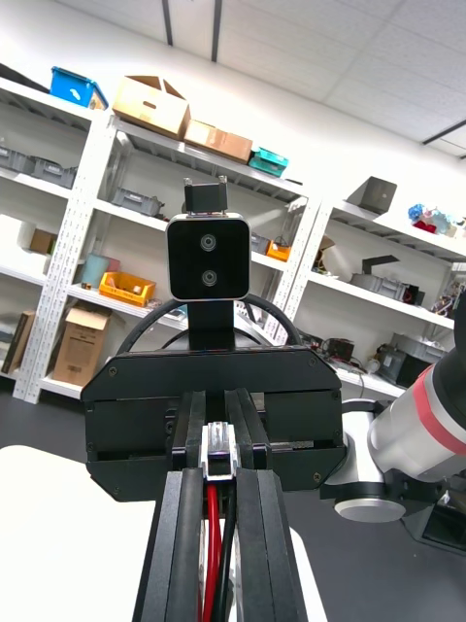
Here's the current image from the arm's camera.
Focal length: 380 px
Question: What's nearer the camera in this picture, point (250,154) or point (116,463)? Answer in a sentence.
Answer: When point (250,154) and point (116,463) are compared by distance to the camera, the closer is point (116,463).

Question: How far does point (445,137) lie from the point of view of this shot? Answer in a sentence.
Answer: From where the picture was taken, point (445,137) is about 9.1 feet away.

Question: depth of point (320,311)
Answer in a sentence.
Answer: The camera's distance to point (320,311) comes out to 9.4 feet.

Question: Could you tell me how far apart point (445,137) and point (320,311) really are? Answer in a sentence.
Answer: The real-world distance between point (445,137) and point (320,311) is approximately 5.1 feet.

Question: Report the depth value at point (80,226). Answer in a sentence.
Answer: The depth of point (80,226) is 7.5 feet.

Question: camera to point (31,141) distance pls
Answer in a sentence.
Answer: Seen from the camera, point (31,141) lies at a depth of 8.5 feet.

